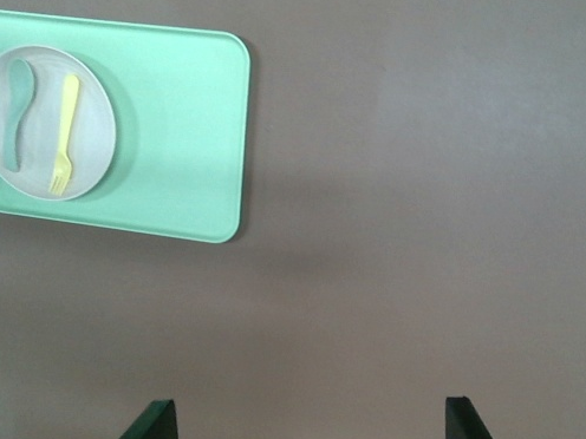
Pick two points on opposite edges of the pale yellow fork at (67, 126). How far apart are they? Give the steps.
True size ≈ 16.2 cm
Edge pixels: (58, 195), (74, 74)
Size in the image = √((74 − 58)² + (195 − 74)²) = 122 px
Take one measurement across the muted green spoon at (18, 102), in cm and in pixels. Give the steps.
True size ≈ 14.7 cm
Edge pixels: (14, 171), (22, 59)
Size in the image = √((22 − 14)² + (171 − 59)²) = 112 px
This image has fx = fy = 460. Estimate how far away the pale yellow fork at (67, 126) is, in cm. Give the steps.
Distance from the camera = focal length × true size / size in the image = 460 × 16.2 / 122 = 61.1 cm
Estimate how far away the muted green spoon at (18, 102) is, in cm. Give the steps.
Distance from the camera = focal length × true size / size in the image = 460 × 14.7 / 112 = 60.4 cm
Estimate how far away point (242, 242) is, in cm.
61.4
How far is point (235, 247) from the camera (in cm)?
61.7
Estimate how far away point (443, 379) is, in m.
0.618
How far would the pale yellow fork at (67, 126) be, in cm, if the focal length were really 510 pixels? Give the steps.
Distance from the camera = focal length × true size / size in the image = 510 × 16.2 / 122 = 67.7 cm
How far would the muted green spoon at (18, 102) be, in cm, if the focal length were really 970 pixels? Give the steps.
Distance from the camera = focal length × true size / size in the image = 970 × 14.7 / 112 = 127.3 cm
